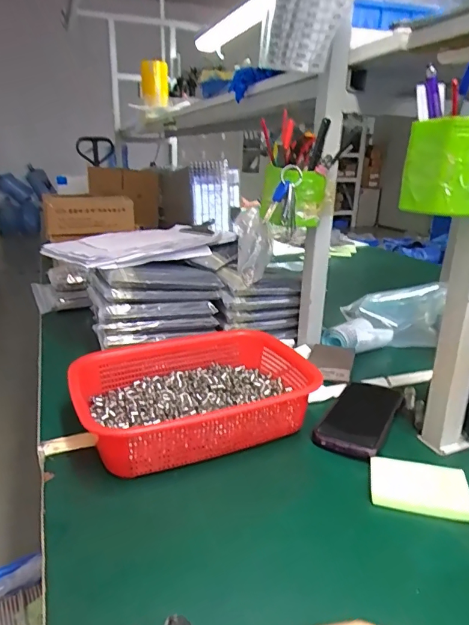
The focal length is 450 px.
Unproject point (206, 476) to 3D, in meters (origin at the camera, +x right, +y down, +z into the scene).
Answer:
(-0.031, 0.181, 0.496)

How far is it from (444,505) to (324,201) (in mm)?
442

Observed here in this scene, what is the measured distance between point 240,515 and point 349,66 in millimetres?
617

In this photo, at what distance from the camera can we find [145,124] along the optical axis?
2.053 metres

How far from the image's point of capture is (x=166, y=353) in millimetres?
649

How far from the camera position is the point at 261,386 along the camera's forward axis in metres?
0.616

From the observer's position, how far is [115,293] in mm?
688

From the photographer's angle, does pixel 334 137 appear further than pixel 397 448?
Yes

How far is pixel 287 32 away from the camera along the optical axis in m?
0.696

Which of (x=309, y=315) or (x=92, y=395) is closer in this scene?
(x=92, y=395)

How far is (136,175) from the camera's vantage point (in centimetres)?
228.1

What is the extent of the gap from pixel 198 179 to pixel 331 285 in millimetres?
766

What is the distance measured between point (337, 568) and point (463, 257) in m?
0.336

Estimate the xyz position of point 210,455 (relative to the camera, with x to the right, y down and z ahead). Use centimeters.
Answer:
(-2.7, 16.1, 50.5)

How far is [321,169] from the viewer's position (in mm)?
666

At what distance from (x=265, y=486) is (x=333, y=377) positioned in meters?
0.238

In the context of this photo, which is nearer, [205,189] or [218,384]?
[218,384]

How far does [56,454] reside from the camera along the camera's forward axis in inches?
20.51

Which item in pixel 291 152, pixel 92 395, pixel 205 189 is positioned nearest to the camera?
pixel 92 395

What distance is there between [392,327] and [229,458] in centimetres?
48.9

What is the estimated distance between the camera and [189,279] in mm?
764

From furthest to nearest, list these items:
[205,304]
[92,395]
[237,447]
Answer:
[205,304] > [92,395] > [237,447]

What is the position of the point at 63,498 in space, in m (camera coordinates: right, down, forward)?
(-0.174, 0.189, 0.456)
